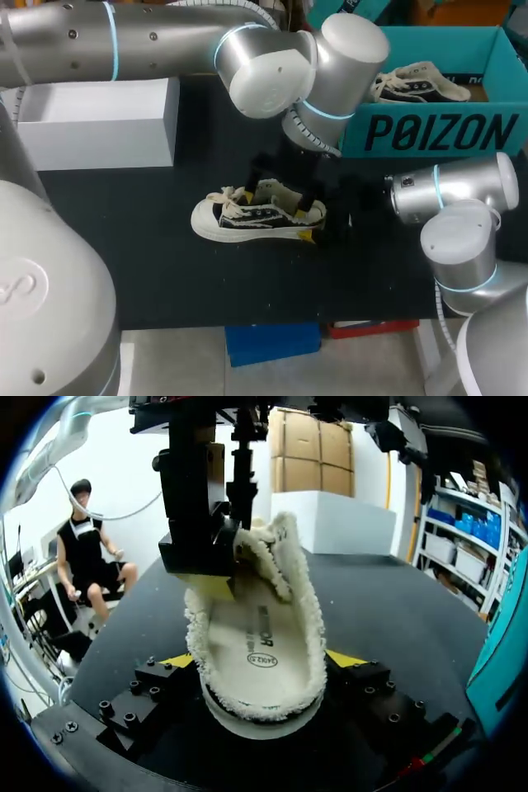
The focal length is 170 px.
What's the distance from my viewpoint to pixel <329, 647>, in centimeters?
14.2 centimetres.
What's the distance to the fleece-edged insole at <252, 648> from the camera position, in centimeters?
9.8 centimetres.
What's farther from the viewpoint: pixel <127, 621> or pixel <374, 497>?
Pixel <374, 497>.
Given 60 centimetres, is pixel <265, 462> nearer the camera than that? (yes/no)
No.
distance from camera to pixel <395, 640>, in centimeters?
14.1 centimetres.
